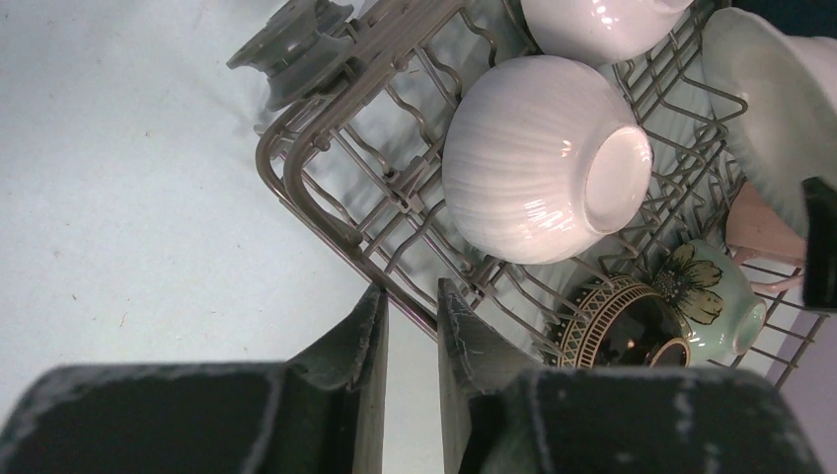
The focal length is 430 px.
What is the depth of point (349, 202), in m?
0.219
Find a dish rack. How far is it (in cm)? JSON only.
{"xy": [355, 158], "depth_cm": 20.8}
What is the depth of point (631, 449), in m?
0.030
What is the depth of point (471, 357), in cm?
7.9
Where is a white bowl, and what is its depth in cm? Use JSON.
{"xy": [548, 160], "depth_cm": 19.4}
